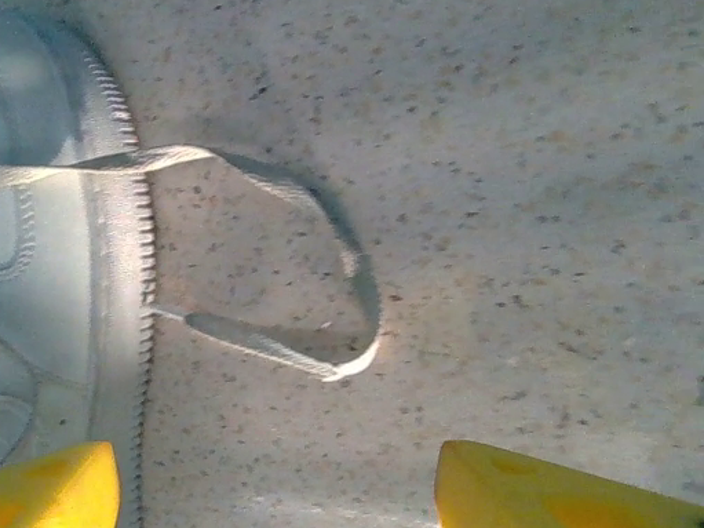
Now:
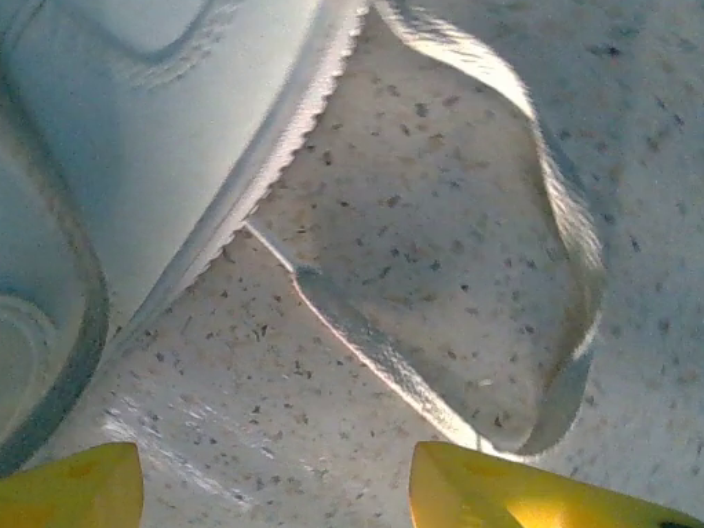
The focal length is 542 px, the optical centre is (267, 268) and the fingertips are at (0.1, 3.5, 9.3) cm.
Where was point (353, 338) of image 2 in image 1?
[234, 340]
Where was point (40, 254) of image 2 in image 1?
[3, 372]
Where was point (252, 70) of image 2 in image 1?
[62, 240]
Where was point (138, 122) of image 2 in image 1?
[19, 293]
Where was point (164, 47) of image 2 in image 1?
[11, 257]
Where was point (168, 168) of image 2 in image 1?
[49, 306]
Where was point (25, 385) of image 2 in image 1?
[28, 439]
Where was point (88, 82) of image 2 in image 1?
out of view
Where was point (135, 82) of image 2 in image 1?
[7, 278]
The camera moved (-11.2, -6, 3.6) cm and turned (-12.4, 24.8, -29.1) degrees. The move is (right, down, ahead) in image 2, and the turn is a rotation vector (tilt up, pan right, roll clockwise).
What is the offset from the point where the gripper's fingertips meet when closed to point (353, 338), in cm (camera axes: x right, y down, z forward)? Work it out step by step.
Match in image 1: (234, 340)
Lens distortion: small
Without the rotation = (234, 340) rotated by (12.4, -24.8, 29.1) degrees = (-20, 133)
Shift in x = -20 − 353 = -373 px
Pixels from centre = -20 − 267 = -287 px
Depth = (focal length × move right − pixels from centre × move ahead) / shift = (542 × (-11.2) − (-287) × 3.6) / (-373) = (-6070.4 − (-1033.2)) / (-373) = -5037.2 / (-373) = 13.5 cm
Right of the camera = (x − centre x) × depth / focal length = (353 − 267) × 13.5 / 542 = 2.1 cm
Down from the camera = (y − centre y) × depth / focal length = (338 − 268) × 13.5 / 542 = 1.7 cm
From the fingertips = (right, down, depth) − fingertips = (2.1, 1.7, 13.5) − (0.1, 3.5, 9.3) = (2.0, -1.8, 4.2) cm
Between the fingers? no
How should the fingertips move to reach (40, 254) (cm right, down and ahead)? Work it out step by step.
Match in image 1: (3, 372)
Lens distortion: small
Without the rotation = (3, 372) rotated by (12.4, -24.8, 29.1) degrees = (-386, -6)
Shift in x = -386 − 40 = -426 px
Pixels from centre = -386 − 267 = -653 px
Depth = (focal length × move right − pixels from centre × move ahead) / shift = (542 × (-11.2) − (-653) × 3.6) / (-426) = (-6070.4 − (-2350.8)) / (-426) = -3719.6 / (-426) = 8.7 cm
Right of the camera = (x − centre x) × depth / focal length = (40 − 267) × 8.7 / 542 = -3.6 cm
Down from the camera = (y − centre y) × depth / focal length = (254 − 268) × 8.7 / 542 = -0.2 cm
From the fingertips = (right, down, depth) − fingertips = (-3.6, -0.2, 8.7) − (0.1, 3.5, 9.3) = (-3.7, -3.7, -0.6) cm
Between the fingers? no
